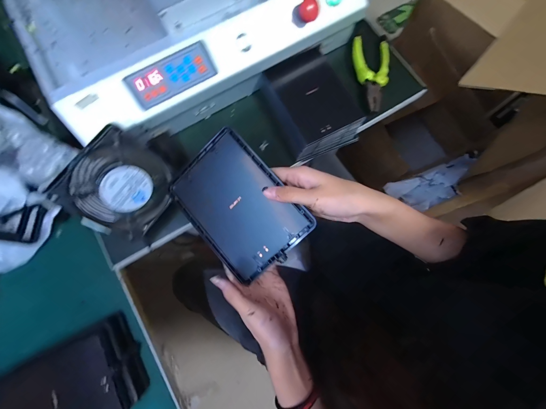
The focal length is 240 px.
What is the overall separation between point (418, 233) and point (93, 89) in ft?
1.481

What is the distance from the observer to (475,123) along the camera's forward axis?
2.218 ft

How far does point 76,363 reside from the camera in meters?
0.333

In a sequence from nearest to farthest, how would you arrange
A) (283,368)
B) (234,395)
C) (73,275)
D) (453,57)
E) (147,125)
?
1. (283,368)
2. (147,125)
3. (73,275)
4. (453,57)
5. (234,395)

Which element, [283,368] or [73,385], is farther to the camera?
[73,385]

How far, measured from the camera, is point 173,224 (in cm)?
40.0

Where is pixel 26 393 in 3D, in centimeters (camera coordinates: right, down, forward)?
(-32.4, 24.9, 31.7)

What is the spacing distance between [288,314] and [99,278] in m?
0.343

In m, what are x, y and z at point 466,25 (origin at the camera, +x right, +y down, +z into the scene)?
(0.545, -0.506, 0.680)

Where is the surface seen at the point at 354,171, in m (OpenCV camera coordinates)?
(0.253, -0.104, 0.752)

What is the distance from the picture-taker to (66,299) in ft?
1.229

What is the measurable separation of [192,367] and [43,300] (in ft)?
2.891

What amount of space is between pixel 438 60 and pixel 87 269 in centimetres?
94.5

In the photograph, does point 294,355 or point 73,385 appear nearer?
point 294,355

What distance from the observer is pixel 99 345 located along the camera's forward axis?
33.0 centimetres

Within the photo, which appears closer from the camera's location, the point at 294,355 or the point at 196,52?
the point at 294,355

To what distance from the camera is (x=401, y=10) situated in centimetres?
145.2

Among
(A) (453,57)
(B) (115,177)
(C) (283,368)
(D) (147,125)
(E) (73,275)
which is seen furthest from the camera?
(A) (453,57)

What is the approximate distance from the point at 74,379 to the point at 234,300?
0.276 metres

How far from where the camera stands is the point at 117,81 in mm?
313

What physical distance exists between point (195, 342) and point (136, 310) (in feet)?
2.848

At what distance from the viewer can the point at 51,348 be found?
0.343 meters

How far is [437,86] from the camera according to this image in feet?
2.348
